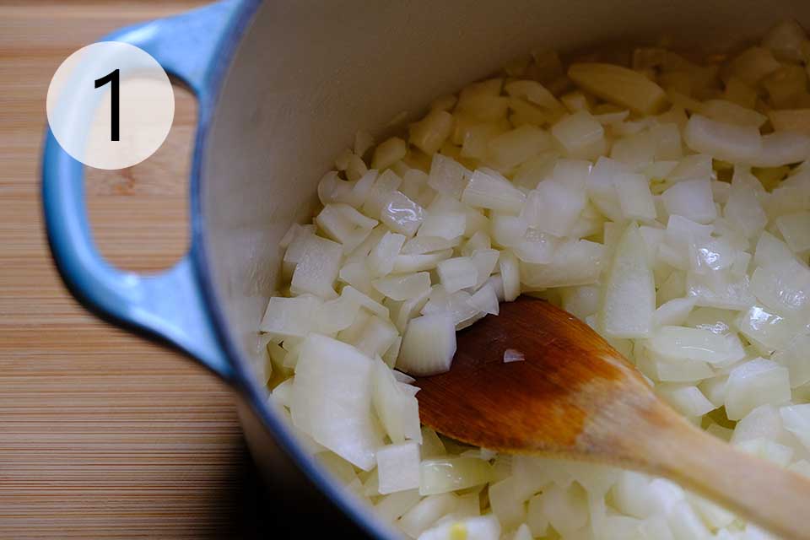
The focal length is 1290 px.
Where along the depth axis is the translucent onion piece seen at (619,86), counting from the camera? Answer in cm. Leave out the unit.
47.9

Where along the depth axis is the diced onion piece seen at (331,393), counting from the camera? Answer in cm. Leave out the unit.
39.5

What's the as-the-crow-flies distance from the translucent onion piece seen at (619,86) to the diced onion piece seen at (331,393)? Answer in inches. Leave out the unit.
6.7

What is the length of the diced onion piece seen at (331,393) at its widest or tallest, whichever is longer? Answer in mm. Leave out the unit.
43

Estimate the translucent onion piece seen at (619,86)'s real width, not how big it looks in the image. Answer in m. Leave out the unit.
0.014

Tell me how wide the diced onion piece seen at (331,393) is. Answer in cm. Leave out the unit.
2.5

